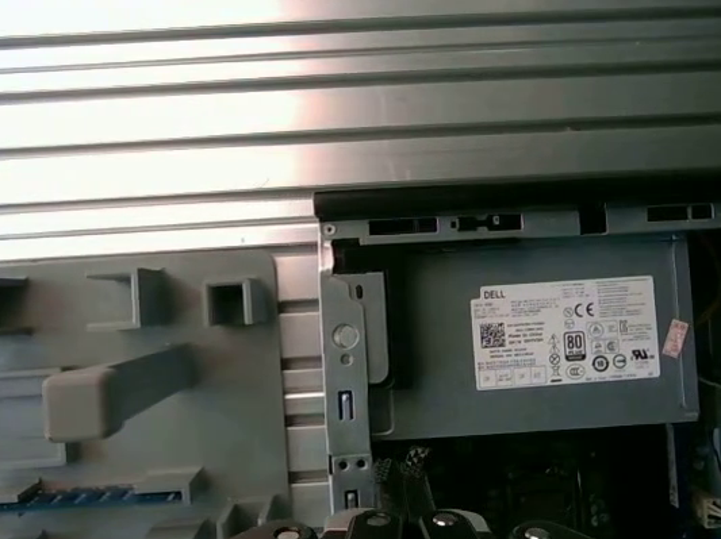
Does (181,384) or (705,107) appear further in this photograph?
(705,107)

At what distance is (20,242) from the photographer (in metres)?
0.378

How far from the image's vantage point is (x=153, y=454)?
0.365 meters

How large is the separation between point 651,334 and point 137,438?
0.323 metres

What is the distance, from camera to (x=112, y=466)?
365 mm

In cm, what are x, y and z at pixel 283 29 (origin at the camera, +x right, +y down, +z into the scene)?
(-5.5, -17.2, 38.4)

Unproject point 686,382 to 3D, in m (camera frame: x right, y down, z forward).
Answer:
(0.136, 0.047, 0.219)

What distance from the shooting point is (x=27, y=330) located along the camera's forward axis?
0.364 metres

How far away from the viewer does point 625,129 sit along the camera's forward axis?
38.2 centimetres

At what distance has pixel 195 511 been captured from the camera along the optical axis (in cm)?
36.4

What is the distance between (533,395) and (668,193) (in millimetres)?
97

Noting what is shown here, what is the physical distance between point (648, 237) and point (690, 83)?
23.8cm

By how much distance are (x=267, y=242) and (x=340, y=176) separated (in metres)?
0.069

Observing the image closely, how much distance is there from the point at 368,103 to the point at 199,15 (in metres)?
0.137

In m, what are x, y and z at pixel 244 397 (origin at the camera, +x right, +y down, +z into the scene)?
(-0.080, 0.088, 0.368)

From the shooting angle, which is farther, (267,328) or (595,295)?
(267,328)

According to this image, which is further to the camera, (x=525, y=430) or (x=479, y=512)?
(x=479, y=512)

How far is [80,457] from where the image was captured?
0.364m

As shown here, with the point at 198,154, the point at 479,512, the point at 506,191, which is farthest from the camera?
the point at 198,154

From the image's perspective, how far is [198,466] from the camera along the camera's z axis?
36.5cm

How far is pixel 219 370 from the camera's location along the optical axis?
36.9 cm

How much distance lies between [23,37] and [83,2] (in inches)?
1.96

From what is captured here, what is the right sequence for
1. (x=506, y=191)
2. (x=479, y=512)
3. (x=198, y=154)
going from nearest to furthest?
(x=506, y=191) < (x=479, y=512) < (x=198, y=154)
